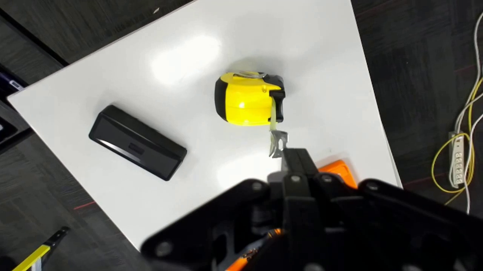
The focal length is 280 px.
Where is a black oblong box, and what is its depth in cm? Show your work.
Location: (119, 132)
Edge pixels: (96, 119), (179, 166)
Size in pixels = √((179 - 96)² + (166 - 119)²) = 95 px
Physical size ≈ 12.0 cm
Distance from the camera = focal length · physical size / size in pixels = 280 · 12.0 / 95 = 35.4 cm
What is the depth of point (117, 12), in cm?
130.1
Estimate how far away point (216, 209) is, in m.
0.105
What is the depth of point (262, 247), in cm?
8.9
